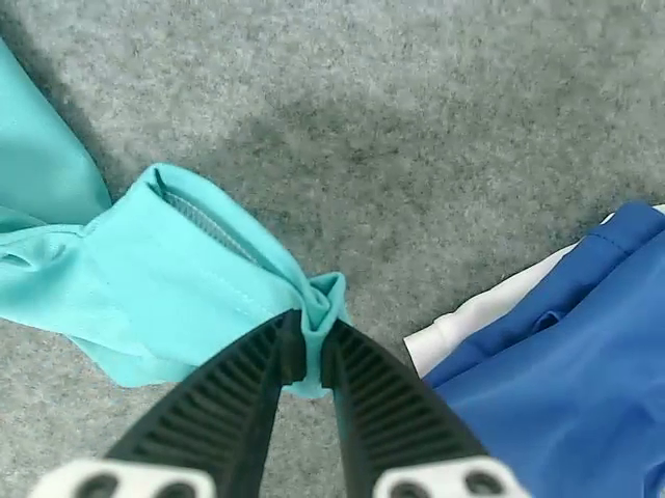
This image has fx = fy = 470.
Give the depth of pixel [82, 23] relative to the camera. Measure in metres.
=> roughly 0.209 metres
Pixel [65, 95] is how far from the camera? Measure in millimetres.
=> roughly 215 millimetres
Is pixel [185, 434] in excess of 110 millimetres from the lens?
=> no
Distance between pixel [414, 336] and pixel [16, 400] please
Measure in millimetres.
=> roughly 213 millimetres
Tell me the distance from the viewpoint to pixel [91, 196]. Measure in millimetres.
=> roughly 206 millimetres
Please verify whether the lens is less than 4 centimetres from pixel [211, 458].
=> no
